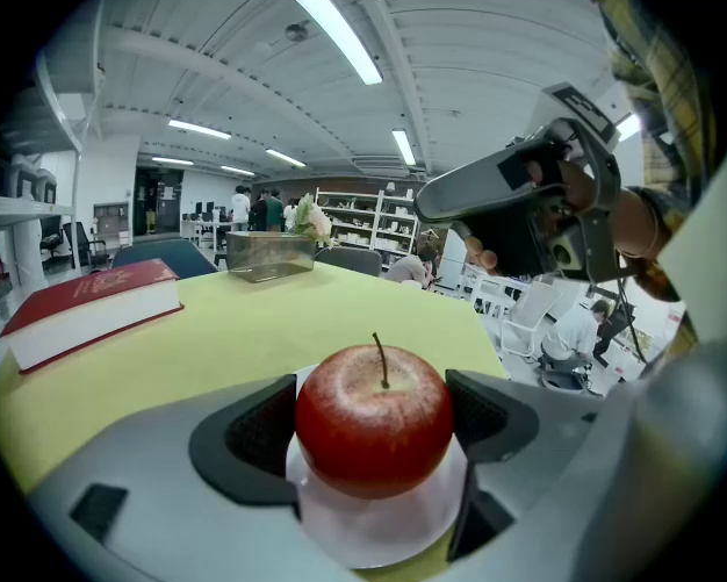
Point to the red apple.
<374, 417>
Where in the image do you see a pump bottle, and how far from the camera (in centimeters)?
no pump bottle in view
